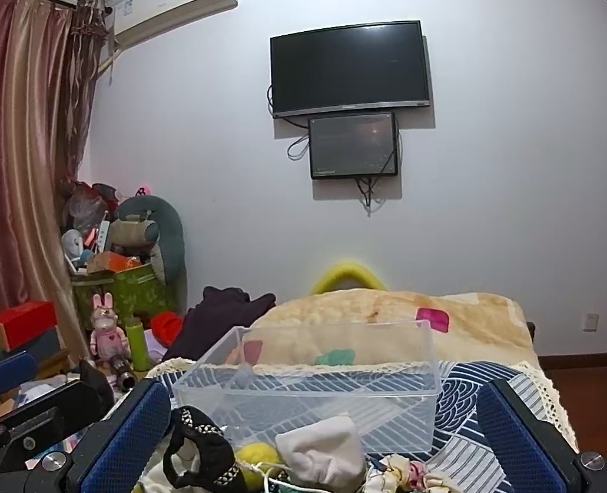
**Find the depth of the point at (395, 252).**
1.65 m

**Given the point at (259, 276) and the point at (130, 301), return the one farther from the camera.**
the point at (259, 276)

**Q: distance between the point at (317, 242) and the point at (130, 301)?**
0.95 m

